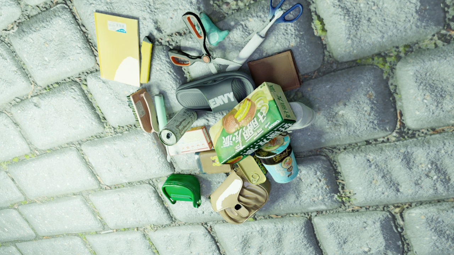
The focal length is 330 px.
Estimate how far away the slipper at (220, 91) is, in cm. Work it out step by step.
Edge pixels: (180, 104), (254, 82)
True size across the line of sight ≈ 21.1 cm
Size in the image = √((254 − 180)² + (104 − 82)²) = 77 px
Distance from the camera = focal length × true size / size in the image = 330 × 21.1 / 77 = 90.4 cm
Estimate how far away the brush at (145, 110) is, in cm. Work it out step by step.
Edge pixels: (139, 89), (157, 133)
True size across the line of sight ≈ 15.0 cm
Size in the image = √((157 − 139)² + (133 − 89)²) = 48 px
Distance from the camera = focal length × true size / size in the image = 330 × 15.0 / 48 = 103.1 cm
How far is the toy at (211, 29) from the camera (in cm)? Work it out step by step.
Edge pixels: (199, 13), (227, 34)
True size across the line of sight ≈ 9.2 cm
Size in the image = √((227 − 199)² + (34 − 13)²) = 35 px
Distance from the camera = focal length × true size / size in the image = 330 × 9.2 / 35 = 86.7 cm
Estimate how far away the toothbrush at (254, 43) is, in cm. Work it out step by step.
Edge pixels: (280, 8), (232, 70)
True size across the line of sight ≈ 20.0 cm
Size in the image = √((280 − 232)² + (70 − 8)²) = 78 px
Distance from the camera = focal length × true size / size in the image = 330 × 20.0 / 78 = 84.6 cm
